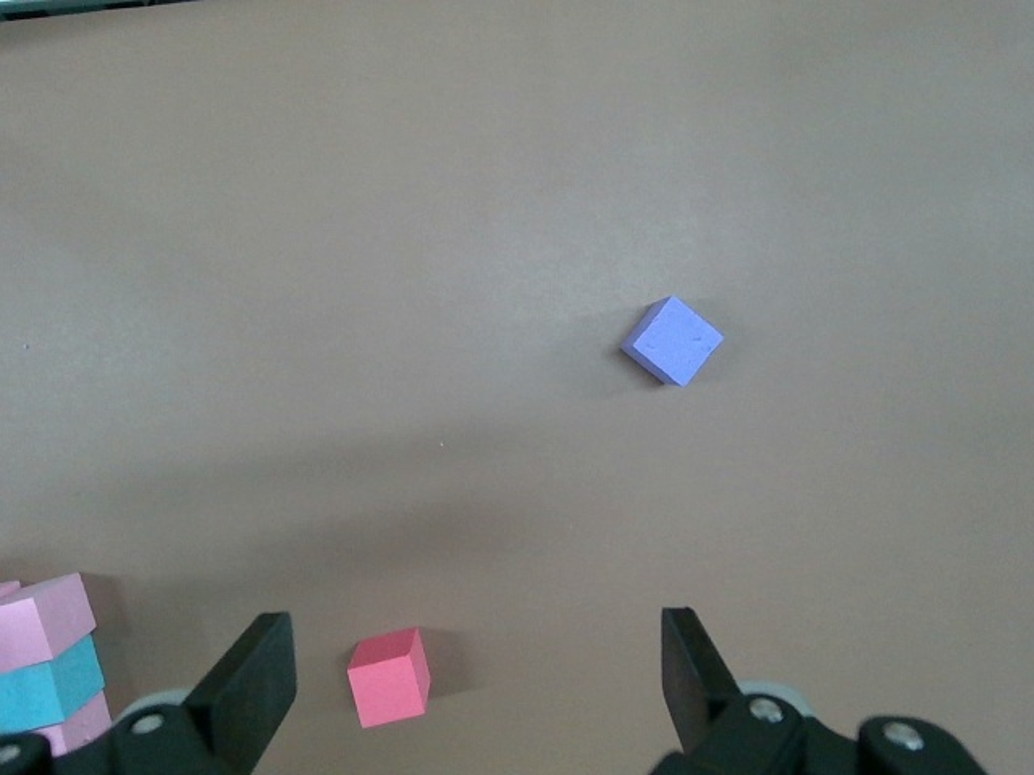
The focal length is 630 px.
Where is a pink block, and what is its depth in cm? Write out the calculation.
Pixel: (390, 677)
Edges: (379, 636), (400, 719)
Size in the image = √((400 − 379)² + (719 − 636)²) = 86 px
Actual size ≈ 7.9 cm
Depth = focal length × actual size ÷ size in the image = 630 × 7.9 ÷ 86 = 57.9 cm
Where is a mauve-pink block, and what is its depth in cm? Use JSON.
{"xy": [91, 719], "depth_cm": 60.3}
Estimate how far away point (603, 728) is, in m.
0.642
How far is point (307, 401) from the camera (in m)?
0.614
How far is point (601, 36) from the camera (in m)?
0.598
